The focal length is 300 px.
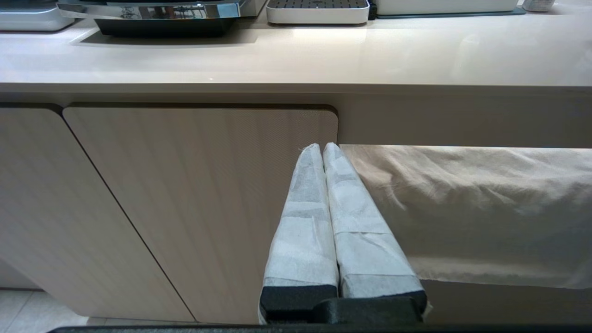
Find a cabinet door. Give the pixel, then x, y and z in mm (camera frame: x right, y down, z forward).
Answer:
(184, 208), at (-216, 74, 575)

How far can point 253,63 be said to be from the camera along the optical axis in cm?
44.0

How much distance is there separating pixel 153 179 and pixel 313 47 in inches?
13.84

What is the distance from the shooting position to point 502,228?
71.0cm

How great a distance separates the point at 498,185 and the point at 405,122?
16.48 inches

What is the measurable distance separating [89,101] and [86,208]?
0.903 ft

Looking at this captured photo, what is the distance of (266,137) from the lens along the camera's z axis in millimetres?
444

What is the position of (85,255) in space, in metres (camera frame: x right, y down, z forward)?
(-0.531, 0.216, 0.745)

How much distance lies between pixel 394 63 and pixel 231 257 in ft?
1.731

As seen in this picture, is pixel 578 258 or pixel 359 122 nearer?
pixel 359 122

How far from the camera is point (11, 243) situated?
0.745 m

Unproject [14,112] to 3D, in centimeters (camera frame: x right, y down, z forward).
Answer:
(-42.0, -8.5, 44.3)

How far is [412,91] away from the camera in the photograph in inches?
15.36

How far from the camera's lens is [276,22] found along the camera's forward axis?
1.814ft

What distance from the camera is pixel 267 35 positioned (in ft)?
1.720

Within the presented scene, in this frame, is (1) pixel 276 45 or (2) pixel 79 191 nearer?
(1) pixel 276 45

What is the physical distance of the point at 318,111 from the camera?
410 mm

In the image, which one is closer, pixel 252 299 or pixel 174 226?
pixel 174 226
